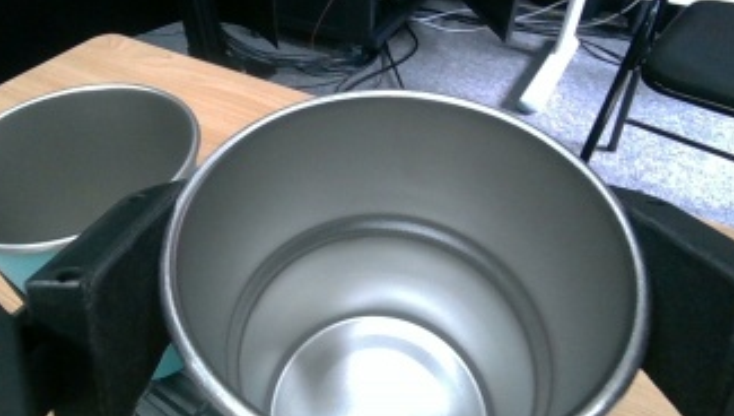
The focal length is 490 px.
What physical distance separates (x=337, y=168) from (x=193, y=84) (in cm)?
42.6

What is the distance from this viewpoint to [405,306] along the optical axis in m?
0.129

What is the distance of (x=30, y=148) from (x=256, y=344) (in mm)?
138

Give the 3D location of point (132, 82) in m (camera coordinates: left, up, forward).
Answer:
(0.243, 0.129, 0.486)

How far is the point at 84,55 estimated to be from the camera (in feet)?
1.726

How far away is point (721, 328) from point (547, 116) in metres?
1.529

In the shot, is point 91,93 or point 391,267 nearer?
point 391,267

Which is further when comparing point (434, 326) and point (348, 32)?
point (348, 32)

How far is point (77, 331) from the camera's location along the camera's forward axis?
6.0cm

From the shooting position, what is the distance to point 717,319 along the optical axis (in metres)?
0.068

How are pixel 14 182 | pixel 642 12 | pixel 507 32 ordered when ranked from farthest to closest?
1. pixel 642 12
2. pixel 507 32
3. pixel 14 182

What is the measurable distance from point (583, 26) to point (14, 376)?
6.847 ft

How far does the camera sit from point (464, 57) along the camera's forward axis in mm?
1746

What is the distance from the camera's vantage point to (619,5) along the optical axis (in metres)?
1.804

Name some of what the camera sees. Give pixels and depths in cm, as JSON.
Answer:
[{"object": "steel cup", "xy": [400, 281], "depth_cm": 12.8}]

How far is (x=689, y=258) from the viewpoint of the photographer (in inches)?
2.85

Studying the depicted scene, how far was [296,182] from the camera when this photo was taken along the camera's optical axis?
0.106m

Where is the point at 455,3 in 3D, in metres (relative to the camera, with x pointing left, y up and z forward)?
(-0.368, 0.860, 2.052)
